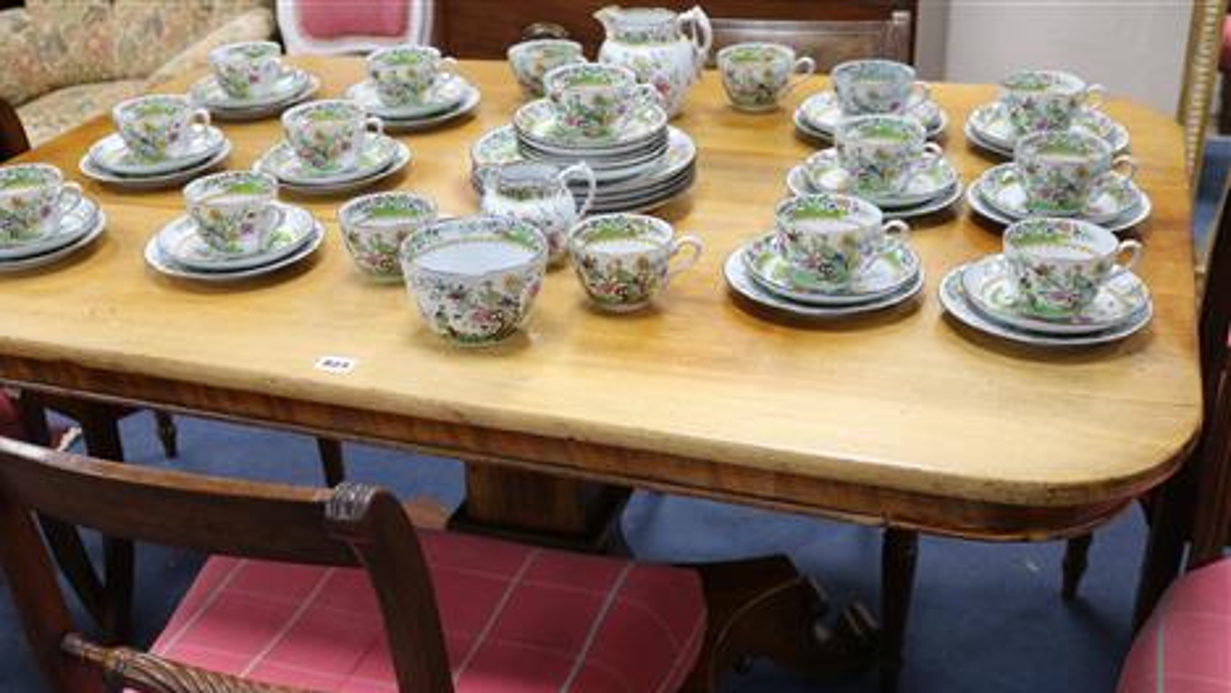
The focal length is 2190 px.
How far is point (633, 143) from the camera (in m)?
2.037
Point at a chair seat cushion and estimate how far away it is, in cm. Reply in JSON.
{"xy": [505, 662], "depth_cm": 184.1}
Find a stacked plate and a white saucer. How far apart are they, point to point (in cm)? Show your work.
Stacked plate: pixel (1014, 324), depth ~ 177.1 cm
White saucer: pixel (1027, 337), depth ~ 176.1 cm
Offset in the image plane ~ 1.4 cm
Depth offset = 177.1 - 176.1 = 1.0 cm
Distance = sqrt(offset in the image plane**2 + depth offset**2) = sqrt(1.4**2 + 1.0**2) = 1.7 cm
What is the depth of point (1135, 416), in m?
1.670
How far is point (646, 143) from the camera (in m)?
2.048
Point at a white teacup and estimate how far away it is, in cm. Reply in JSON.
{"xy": [833, 237], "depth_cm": 182.0}
